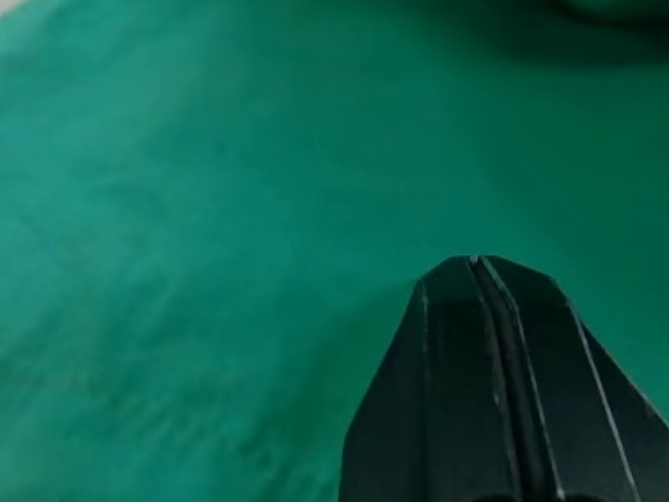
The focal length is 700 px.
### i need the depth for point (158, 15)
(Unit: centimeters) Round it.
13 cm

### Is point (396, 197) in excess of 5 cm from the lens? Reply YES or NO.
YES

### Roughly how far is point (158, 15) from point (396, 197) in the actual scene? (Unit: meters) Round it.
0.06 m

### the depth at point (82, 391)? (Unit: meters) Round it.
0.09 m

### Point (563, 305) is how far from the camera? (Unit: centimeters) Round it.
8 cm

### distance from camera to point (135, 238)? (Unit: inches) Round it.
4 in

